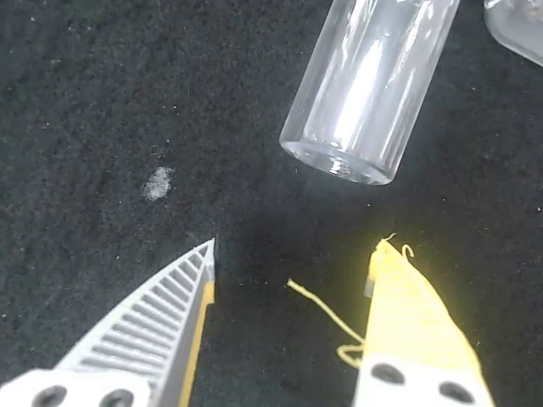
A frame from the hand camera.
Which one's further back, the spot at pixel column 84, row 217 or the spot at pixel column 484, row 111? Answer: My answer is the spot at pixel column 484, row 111.
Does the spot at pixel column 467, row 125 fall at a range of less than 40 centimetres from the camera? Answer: yes
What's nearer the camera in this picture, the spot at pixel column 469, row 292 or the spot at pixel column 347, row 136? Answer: It's the spot at pixel column 347, row 136.
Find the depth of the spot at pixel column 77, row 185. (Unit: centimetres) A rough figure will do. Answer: The camera is 15 centimetres from the spot at pixel column 77, row 185.
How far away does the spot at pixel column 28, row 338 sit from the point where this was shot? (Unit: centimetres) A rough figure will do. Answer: It's about 14 centimetres away.
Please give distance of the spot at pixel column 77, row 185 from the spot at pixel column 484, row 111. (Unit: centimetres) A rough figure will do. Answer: It's about 17 centimetres.
